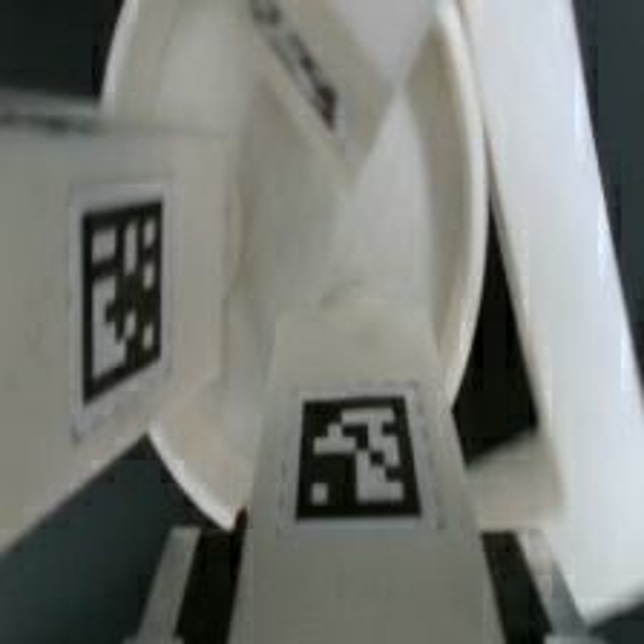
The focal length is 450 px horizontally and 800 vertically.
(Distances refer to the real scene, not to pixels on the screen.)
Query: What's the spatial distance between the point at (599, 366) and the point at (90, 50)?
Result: The distance of the point at (599, 366) from the point at (90, 50) is about 16.0 centimeters.
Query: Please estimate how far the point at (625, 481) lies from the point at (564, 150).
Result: Measured in 3D, the distance from the point at (625, 481) to the point at (564, 150) is 4.9 centimeters.
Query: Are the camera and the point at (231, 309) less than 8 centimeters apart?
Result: nope
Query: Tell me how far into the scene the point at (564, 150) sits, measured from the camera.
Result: The depth of the point at (564, 150) is 10.2 centimeters.
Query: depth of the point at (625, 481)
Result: The camera sees the point at (625, 481) at a depth of 11.2 centimeters.
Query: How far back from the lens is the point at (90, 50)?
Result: The camera's distance to the point at (90, 50) comes out to 15.1 centimeters.
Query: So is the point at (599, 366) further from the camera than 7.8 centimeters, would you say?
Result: yep
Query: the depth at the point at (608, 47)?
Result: The point at (608, 47) appears at a camera distance of 12.2 centimeters.
